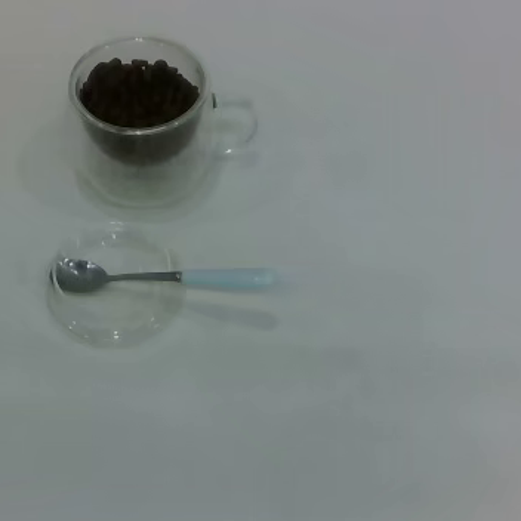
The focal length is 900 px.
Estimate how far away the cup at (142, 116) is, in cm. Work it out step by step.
Real size ~ 11.1 cm
Opposite edges: (82, 56), (202, 176)
Size in the image = sqrt((202 - 82)**2 + (176 - 56)**2) = 170 px
Distance = focal length * real size / size in the image = 900 * 11.1 / 170 = 58.8 cm
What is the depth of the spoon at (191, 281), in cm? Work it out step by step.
Real size ~ 13.8 cm
Opposite edges: (50, 274), (269, 286)
Size in the image = sqrt((269 - 50)**2 + (286 - 274)**2) = 219 px
Distance = focal length * real size / size in the image = 900 * 13.8 / 219 = 56.7 cm
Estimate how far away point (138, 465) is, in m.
0.505
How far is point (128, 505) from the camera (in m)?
0.494
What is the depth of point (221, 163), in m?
0.619
